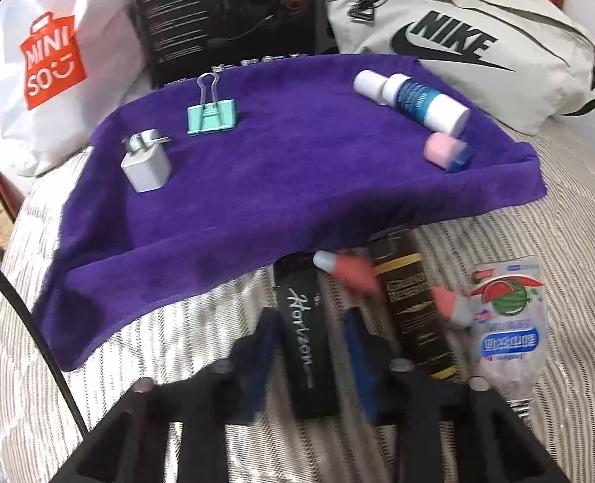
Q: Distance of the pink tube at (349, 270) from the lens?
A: 12.6 cm
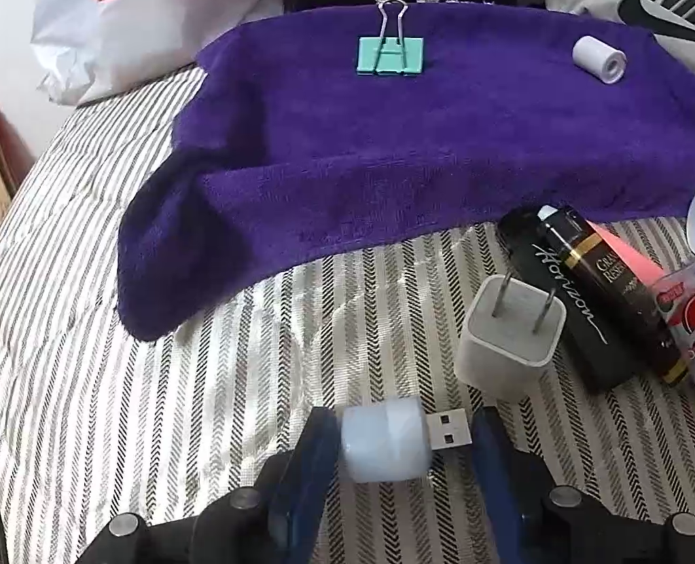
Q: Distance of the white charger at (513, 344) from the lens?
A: 10.6 cm
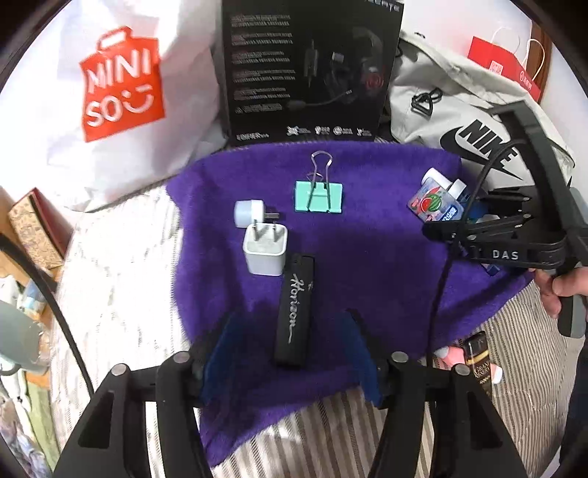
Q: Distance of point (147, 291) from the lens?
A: 15.8 cm
